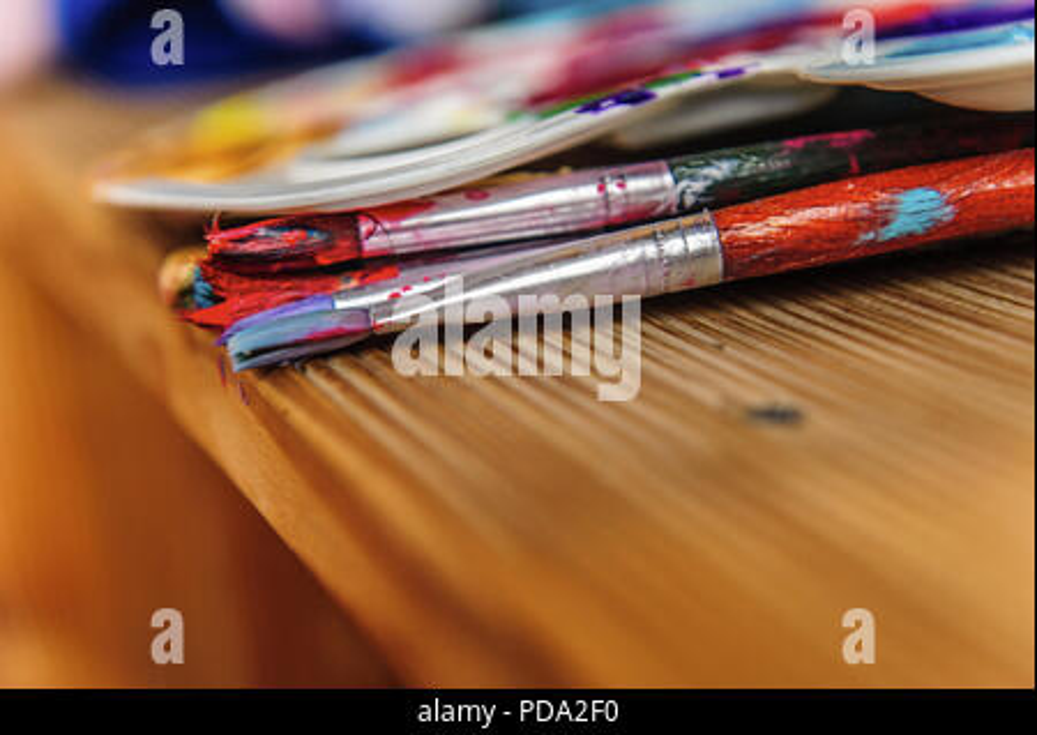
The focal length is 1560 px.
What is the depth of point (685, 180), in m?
0.171
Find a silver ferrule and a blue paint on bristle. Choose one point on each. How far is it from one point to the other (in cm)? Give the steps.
Silver ferrule: at (570, 277), depth ≈ 16.4 cm
Blue paint on bristle: at (298, 330), depth ≈ 16.0 cm
Difference in the image plane ≈ 2.8 cm
Depth difference = 16.4 - 16.0 = 0.4 cm
Total distance = √(difference in the image plane² + depth difference²) = √(2.8² + 0.4²) = 2.8 cm
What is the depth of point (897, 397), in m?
0.144
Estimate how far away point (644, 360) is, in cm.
15.5
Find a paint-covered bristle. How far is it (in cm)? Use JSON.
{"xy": [289, 243], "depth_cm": 16.5}
